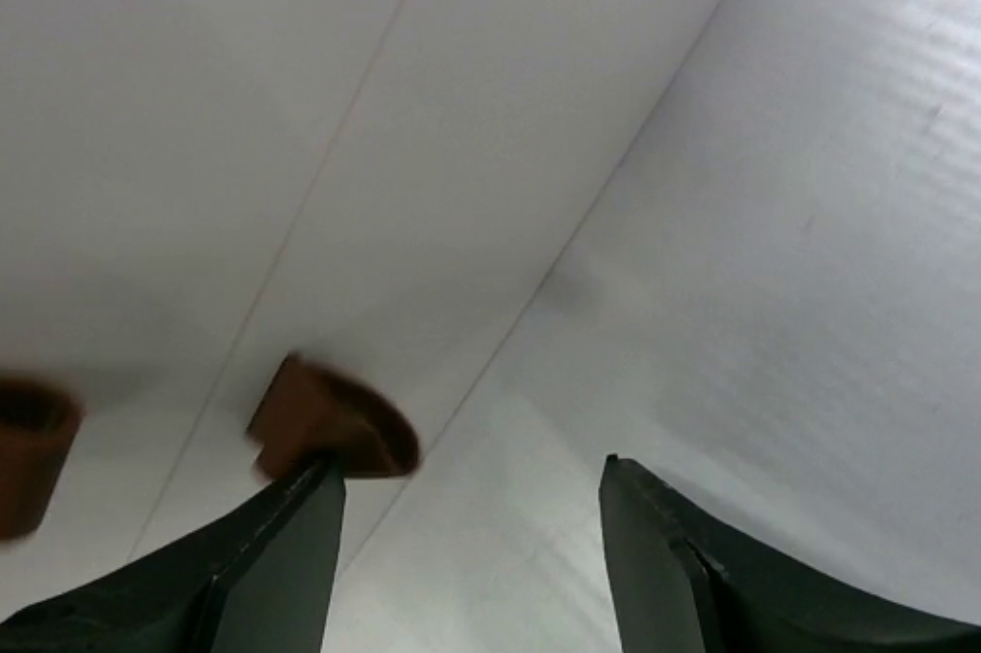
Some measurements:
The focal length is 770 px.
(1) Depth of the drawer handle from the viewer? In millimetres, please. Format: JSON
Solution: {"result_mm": 134}
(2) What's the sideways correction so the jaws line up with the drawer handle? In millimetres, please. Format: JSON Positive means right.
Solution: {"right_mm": -24}
